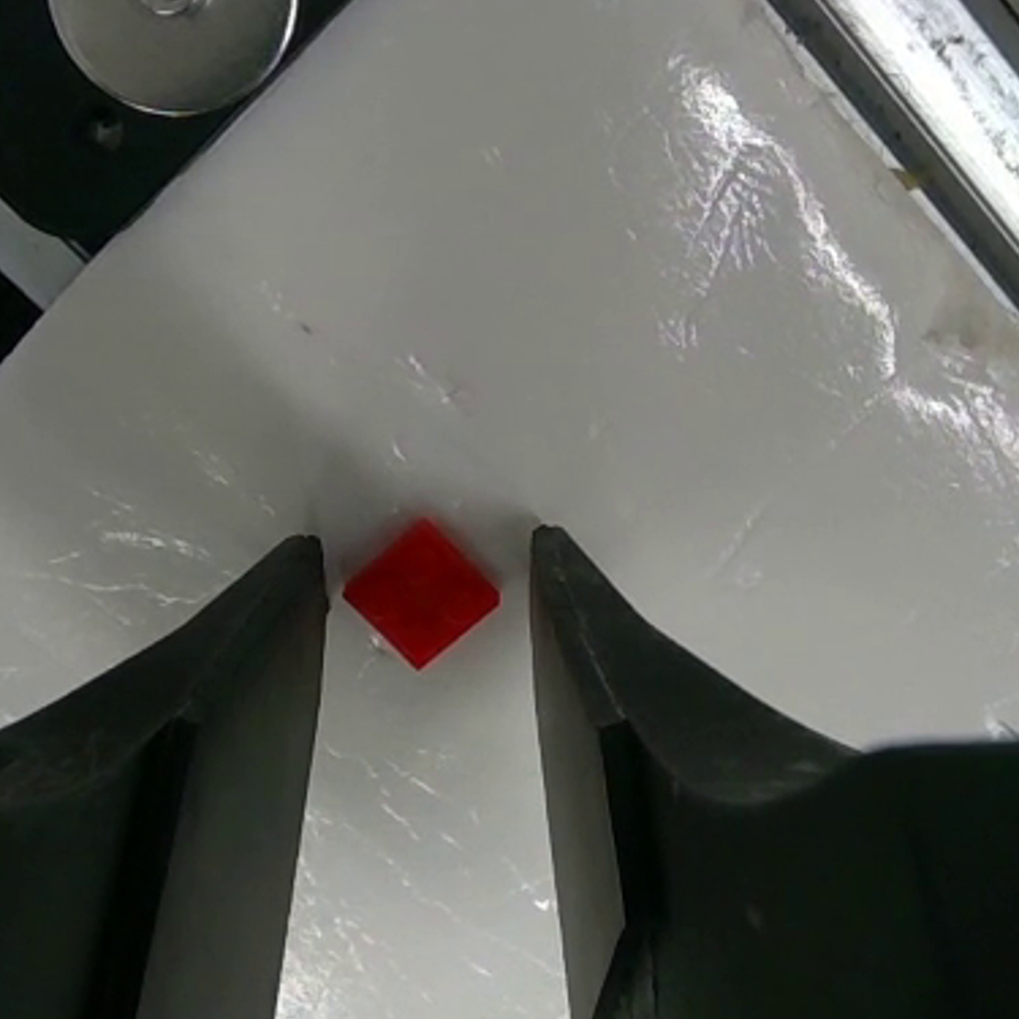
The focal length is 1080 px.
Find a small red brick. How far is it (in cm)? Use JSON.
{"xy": [419, 591], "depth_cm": 15.1}
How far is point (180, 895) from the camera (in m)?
0.072
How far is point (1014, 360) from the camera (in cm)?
15.3
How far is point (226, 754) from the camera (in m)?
0.086
